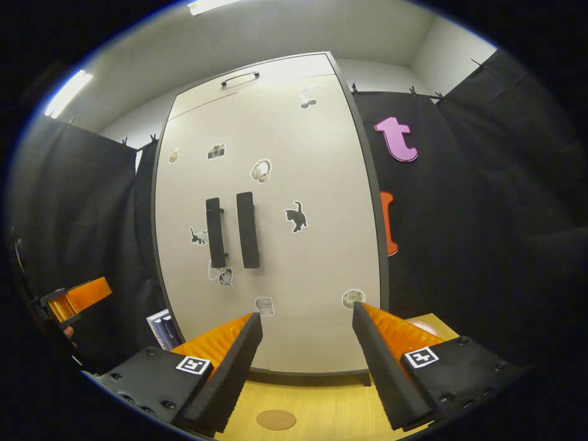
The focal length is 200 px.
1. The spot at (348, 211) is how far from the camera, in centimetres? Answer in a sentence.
The spot at (348, 211) sits 35.4 cm from the camera.
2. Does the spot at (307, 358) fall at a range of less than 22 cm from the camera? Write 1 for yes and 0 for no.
0
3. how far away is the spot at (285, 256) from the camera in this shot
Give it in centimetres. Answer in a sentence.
Looking through the camera, the spot at (285, 256) is about 37.7 cm away.
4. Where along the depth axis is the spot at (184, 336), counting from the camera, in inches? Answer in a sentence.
Seen from the camera, the spot at (184, 336) lies at a depth of 16.7 in.
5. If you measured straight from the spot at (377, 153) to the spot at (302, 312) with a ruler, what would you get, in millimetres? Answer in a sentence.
The distance from the spot at (377, 153) to the spot at (302, 312) is 806 mm.
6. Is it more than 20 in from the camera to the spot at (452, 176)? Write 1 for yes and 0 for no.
1
